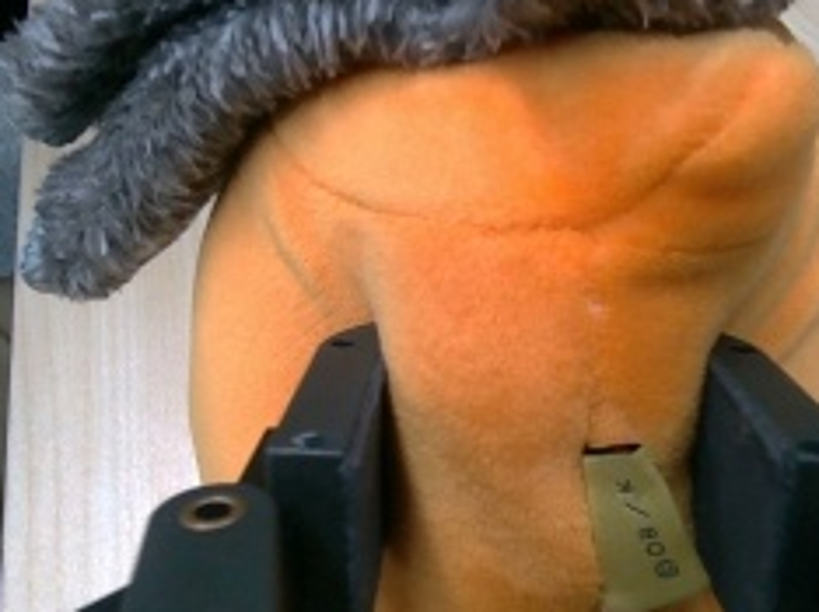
the small tan tag at <635, 526> observed depth (millimeters) = 80
the small tan tag at <635, 526> actual length (millimeters) = 17
camera range to the orange plush toy at <540, 344> (millimeters) = 76
